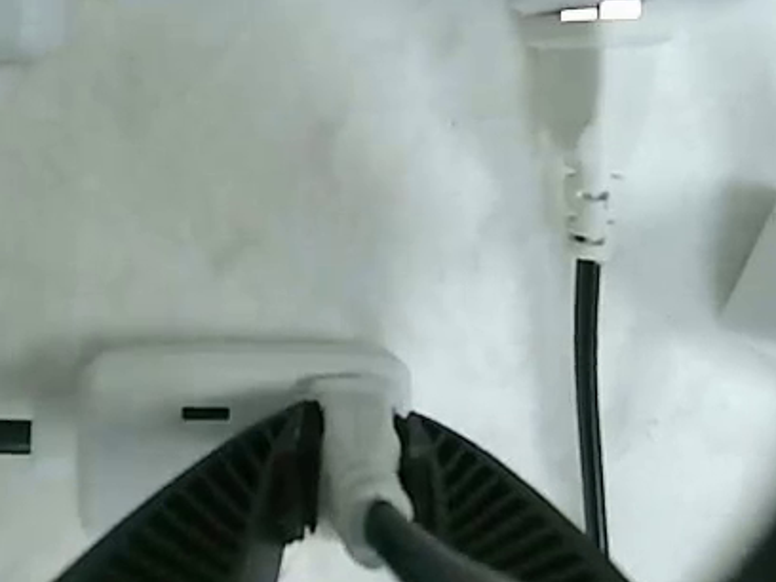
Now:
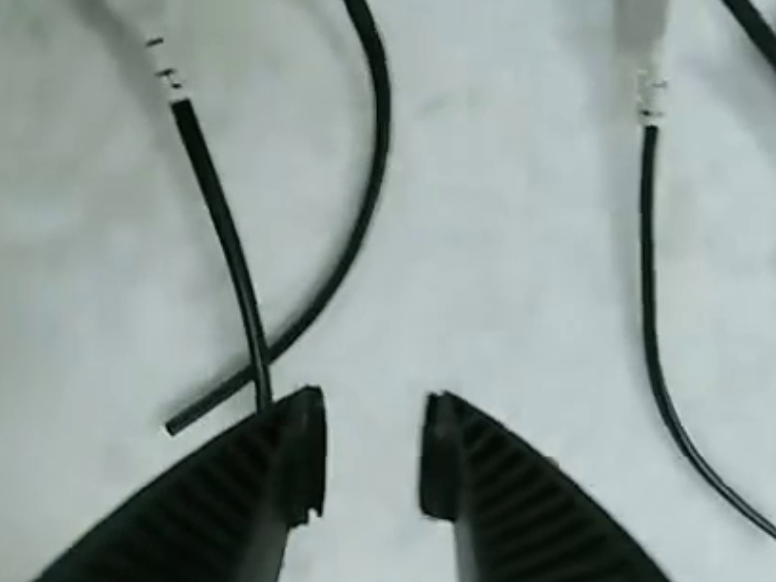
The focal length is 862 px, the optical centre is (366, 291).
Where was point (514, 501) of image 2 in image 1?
on the gripper
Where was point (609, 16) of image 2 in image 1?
[515, 78]
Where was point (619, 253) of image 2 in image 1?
[548, 452]
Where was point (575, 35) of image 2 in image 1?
[460, 115]
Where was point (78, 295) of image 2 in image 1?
out of view
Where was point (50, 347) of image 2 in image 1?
out of view
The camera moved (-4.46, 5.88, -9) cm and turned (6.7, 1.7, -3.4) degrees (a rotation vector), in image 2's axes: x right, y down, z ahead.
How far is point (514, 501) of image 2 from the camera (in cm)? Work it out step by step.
In image 1: it moves with the camera, so can't triangulate
Depth ≈ 10.7 cm
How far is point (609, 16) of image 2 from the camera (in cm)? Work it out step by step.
In image 1: (515, 78)
Lens distortion: small
With the camera's turn undone = (515, 78) rotated by (-6.7, -1.7, 3.4) degrees = (495, 191)
Parallax in y = 191 - 16 = 175 px
Pixels from centre = 191 - 291 = -100 px
Depth = (focal length * move down - pixels from centre * move ahead) / parallax = (862 * 5.88 - (-100) * (-9)) / 175 = (5068.56 - 900) / 175 = 4168.56 / 175 = 23.8 cm
